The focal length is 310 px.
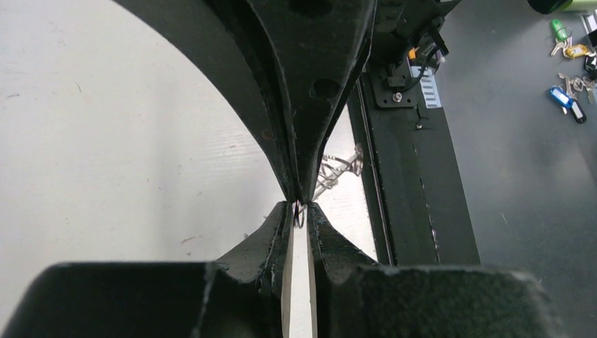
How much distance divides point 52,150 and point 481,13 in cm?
70.4

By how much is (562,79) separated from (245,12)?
71.4 cm

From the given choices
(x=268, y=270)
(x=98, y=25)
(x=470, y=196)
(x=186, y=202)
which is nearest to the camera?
(x=268, y=270)

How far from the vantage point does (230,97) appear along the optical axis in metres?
0.098

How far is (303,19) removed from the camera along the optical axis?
0.198ft

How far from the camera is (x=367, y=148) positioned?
0.446 m

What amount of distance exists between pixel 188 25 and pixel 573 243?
62.9 cm

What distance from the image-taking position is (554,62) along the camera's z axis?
0.564 metres

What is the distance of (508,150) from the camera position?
0.492m

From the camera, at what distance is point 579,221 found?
486mm

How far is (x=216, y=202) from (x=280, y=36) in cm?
33.8

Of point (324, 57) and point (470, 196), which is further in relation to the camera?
point (470, 196)

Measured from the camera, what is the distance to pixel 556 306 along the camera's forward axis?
440 millimetres

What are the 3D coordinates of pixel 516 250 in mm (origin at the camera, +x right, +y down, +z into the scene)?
(326, 121, 450)

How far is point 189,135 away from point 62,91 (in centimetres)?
15.9

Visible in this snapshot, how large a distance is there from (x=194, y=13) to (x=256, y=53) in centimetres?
1.8

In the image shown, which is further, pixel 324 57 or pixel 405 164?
pixel 405 164

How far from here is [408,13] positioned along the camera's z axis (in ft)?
1.260

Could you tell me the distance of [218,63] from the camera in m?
0.083

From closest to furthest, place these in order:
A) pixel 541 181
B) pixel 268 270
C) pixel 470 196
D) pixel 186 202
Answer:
pixel 268 270 → pixel 186 202 → pixel 470 196 → pixel 541 181

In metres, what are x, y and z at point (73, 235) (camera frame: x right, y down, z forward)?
(-0.250, 0.074, 0.344)

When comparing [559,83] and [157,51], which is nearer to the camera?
[157,51]

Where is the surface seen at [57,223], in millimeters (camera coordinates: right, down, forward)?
(-268, 60, 344)
